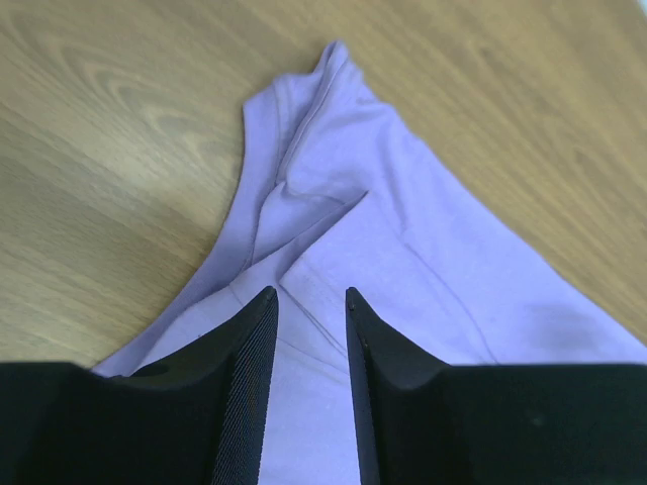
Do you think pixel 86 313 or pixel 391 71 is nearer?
pixel 86 313

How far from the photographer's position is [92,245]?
7.79 inches

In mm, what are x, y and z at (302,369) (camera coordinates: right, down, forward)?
(-14, 75, 245)

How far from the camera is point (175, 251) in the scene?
0.21 metres

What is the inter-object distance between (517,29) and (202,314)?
0.952 feet

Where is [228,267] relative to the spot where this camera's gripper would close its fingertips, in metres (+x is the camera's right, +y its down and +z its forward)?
(-0.048, -0.008, 0.071)

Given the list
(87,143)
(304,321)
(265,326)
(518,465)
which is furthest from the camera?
(304,321)

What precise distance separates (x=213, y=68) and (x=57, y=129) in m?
0.08

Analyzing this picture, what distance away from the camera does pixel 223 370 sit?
0.247 ft

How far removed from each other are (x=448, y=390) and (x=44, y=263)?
0.22m

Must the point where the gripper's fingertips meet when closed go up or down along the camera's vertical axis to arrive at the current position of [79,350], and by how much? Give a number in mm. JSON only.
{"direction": "down", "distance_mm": 34}

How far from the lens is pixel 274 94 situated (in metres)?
0.21

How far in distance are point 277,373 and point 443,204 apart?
0.15 metres

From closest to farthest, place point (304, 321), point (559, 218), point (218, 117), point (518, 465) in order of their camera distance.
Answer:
point (518, 465), point (218, 117), point (304, 321), point (559, 218)

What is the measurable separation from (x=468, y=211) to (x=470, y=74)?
95mm

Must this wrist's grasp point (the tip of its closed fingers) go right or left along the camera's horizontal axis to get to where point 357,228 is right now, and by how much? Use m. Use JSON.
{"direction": "right", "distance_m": 0.025}

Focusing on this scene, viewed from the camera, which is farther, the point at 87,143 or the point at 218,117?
the point at 218,117

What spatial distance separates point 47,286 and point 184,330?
6.9 cm

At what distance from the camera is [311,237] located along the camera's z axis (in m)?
0.23

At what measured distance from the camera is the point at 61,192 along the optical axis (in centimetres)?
19.1

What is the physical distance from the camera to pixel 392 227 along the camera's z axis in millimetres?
255

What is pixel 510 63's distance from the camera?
0.928ft

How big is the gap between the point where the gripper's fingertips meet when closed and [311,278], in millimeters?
76

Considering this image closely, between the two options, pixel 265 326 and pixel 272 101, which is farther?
pixel 272 101

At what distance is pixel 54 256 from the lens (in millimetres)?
192

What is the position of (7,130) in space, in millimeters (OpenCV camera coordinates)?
(-148, -54, 182)

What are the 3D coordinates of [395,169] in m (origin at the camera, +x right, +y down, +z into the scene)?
(0.044, -0.049, 0.250)
